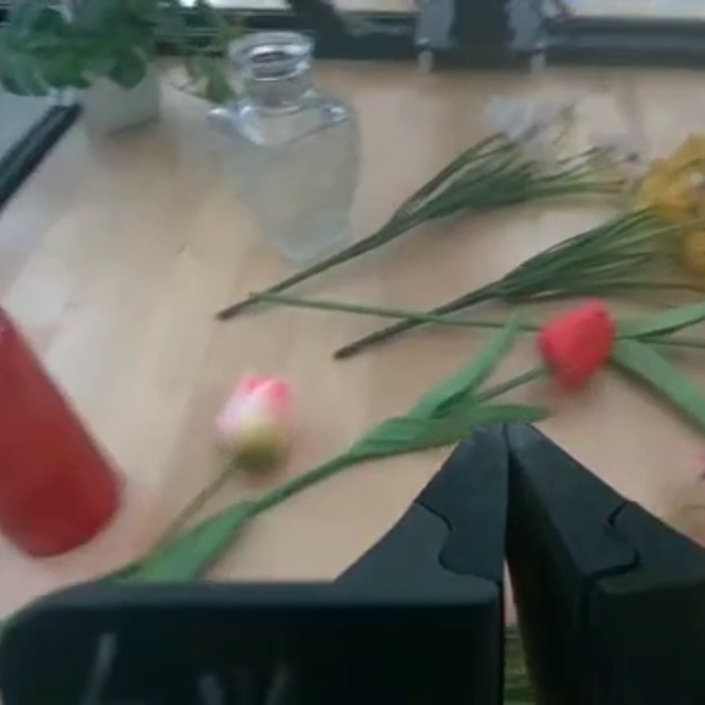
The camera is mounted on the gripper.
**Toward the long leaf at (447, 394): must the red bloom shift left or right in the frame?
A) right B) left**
B)

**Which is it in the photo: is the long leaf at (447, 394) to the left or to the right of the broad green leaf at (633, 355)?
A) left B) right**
A)

